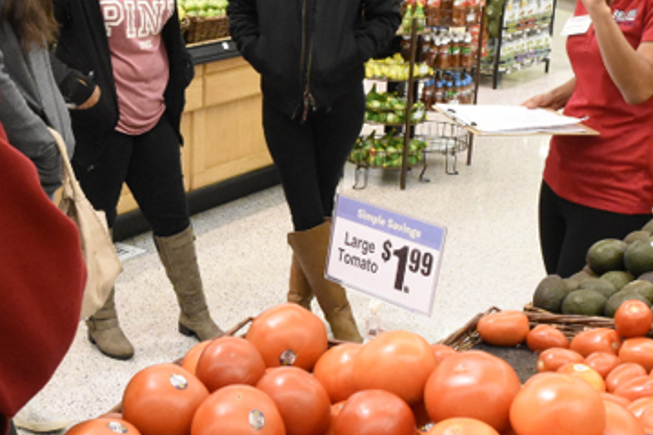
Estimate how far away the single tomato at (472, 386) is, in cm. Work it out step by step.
Opposite edges: (424, 389), (519, 388)
Actual size ~ 12.0 cm
Apparent size = sqrt((519 - 424)**2 + (389 - 388)**2) = 95 px
Focal length ~ 920 px
Depth = focal length * actual size / apparent size = 920 * 12.0 / 95 = 116.2 cm
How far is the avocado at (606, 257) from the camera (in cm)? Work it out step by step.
Opposite edges: (586, 257), (623, 257)
Actual size ~ 9.1 cm
Apparent size = 623 - 586 = 37 px
Depth = focal length * actual size / apparent size = 920 * 9.1 / 37 = 226.3 cm
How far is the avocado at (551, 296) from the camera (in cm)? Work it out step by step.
Opposite edges: (558, 275), (544, 310)
Actual size ~ 8.8 cm
Apparent size = sqrt((558 - 544)**2 + (310 - 275)**2) = 38 px
Depth = focal length * actual size / apparent size = 920 * 8.8 / 38 = 213.1 cm
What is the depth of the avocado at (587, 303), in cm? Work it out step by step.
Opposite edges: (563, 300), (605, 303)
Actual size ~ 9.4 cm
Apparent size = sqrt((605 - 563)**2 + (303 - 300)**2) = 42 px
Depth = focal length * actual size / apparent size = 920 * 9.4 / 42 = 205.9 cm
